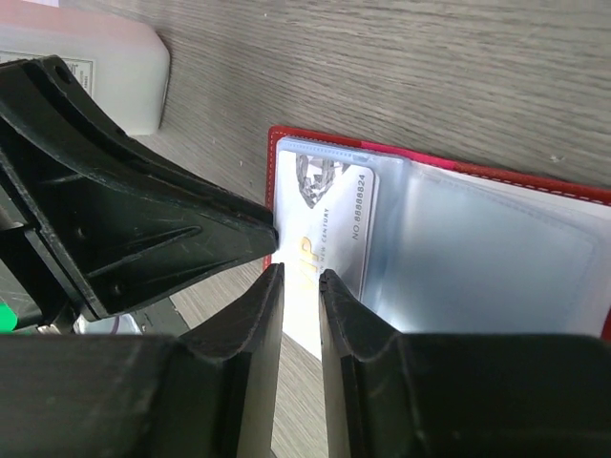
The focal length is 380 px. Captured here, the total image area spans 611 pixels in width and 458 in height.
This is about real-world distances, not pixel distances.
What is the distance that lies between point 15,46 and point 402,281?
24.5cm

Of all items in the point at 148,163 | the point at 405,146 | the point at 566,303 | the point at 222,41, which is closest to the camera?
the point at 566,303

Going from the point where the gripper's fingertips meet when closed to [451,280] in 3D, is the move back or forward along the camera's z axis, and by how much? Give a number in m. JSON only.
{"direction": "back", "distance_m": 0.023}

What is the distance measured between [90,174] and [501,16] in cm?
14.0

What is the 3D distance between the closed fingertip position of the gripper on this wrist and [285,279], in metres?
0.031

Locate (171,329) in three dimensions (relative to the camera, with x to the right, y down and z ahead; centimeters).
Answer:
(-13.2, 9.8, 36.2)

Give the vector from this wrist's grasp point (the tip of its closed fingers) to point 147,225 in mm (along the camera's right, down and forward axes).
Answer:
(-65, -19, 8)

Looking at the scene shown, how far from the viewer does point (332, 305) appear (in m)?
0.101

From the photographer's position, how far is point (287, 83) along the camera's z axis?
6.88 inches

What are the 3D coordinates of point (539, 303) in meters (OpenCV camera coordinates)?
(0.067, 0.022, 0.106)

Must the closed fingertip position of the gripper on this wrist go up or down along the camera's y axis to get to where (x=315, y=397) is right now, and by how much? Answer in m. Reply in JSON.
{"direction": "down", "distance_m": 0.072}

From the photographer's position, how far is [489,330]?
119 mm

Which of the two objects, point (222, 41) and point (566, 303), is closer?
point (566, 303)

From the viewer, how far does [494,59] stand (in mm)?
105

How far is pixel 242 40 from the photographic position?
0.197 m

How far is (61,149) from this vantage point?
12.6cm

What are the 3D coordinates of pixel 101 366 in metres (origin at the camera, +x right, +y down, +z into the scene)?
(-0.018, 0.012, 0.033)

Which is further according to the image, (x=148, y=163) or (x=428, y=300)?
(x=148, y=163)

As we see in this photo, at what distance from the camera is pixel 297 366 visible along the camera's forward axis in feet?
0.680

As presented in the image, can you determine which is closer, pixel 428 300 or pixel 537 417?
pixel 537 417

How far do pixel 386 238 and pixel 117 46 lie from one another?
0.221 meters

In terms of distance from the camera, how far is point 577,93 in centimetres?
9.2

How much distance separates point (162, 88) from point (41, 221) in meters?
0.174

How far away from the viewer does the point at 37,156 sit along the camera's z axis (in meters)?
0.134

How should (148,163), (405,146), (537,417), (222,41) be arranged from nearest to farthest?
1. (537,417)
2. (405,146)
3. (148,163)
4. (222,41)

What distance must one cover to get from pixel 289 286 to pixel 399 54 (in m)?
0.108

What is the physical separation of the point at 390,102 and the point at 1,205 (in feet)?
0.455
